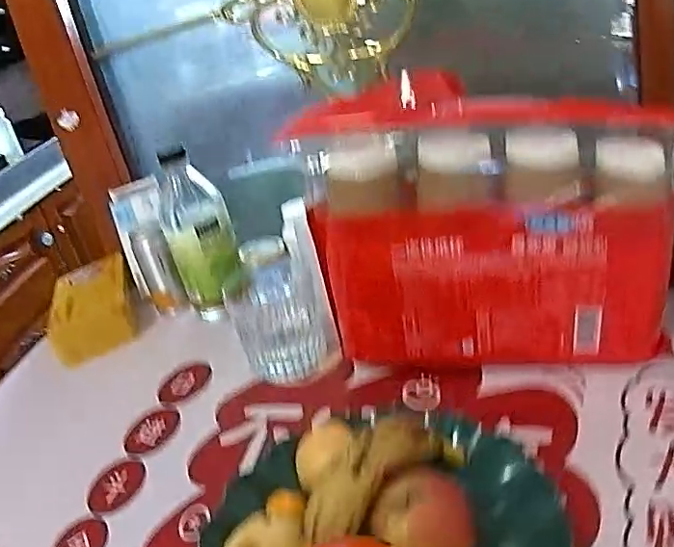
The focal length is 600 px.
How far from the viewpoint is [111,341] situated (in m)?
0.653

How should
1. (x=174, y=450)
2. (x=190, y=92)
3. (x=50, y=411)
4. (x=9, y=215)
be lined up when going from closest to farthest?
1. (x=174, y=450)
2. (x=50, y=411)
3. (x=190, y=92)
4. (x=9, y=215)

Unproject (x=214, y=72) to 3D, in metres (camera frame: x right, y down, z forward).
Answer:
(-0.136, -0.237, 0.642)

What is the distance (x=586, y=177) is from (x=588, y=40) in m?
0.195

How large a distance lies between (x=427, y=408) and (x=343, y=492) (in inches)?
6.70

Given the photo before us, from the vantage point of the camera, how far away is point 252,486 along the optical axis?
1.293ft

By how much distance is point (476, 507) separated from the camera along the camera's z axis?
1.163 feet

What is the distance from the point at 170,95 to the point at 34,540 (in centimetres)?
50.8

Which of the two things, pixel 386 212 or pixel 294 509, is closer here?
pixel 294 509

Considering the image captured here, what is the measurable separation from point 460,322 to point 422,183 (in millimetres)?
117

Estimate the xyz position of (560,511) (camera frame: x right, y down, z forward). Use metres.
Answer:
(0.139, 0.140, 0.320)

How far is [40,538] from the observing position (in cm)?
41.6

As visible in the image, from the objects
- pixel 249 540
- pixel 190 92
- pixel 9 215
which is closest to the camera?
pixel 249 540

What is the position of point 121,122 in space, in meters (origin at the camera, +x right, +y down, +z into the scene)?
(-0.267, -0.207, 0.708)

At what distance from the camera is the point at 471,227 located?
16.63 inches

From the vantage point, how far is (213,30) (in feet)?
2.014

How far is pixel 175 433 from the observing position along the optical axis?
1.633ft

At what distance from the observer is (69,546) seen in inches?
15.84

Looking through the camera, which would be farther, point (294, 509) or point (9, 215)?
point (9, 215)

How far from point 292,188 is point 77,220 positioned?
4.209 ft

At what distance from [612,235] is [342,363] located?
10.43 inches

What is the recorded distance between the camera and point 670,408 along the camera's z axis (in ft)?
1.336

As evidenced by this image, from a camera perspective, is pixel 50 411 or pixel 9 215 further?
pixel 9 215
